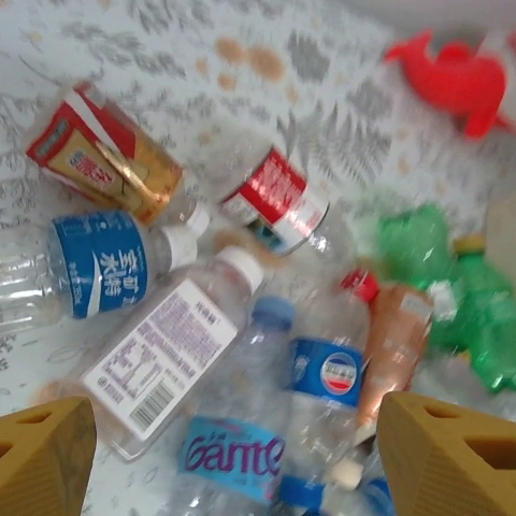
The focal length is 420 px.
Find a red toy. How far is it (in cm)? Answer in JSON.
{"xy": [503, 83], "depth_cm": 48.9}
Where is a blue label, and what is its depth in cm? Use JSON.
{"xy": [101, 244], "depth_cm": 24.6}
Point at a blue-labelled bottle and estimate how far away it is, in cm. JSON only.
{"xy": [233, 446], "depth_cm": 25.0}
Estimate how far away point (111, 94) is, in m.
0.344
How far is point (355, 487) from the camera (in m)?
0.318
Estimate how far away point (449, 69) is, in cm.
49.5
